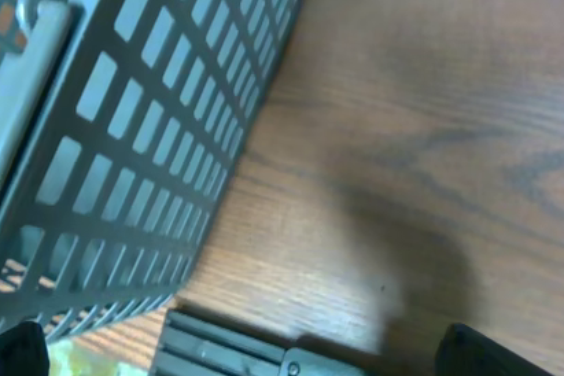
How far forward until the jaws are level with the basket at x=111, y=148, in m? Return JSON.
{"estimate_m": 0.095}
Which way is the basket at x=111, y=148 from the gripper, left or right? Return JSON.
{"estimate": "left"}
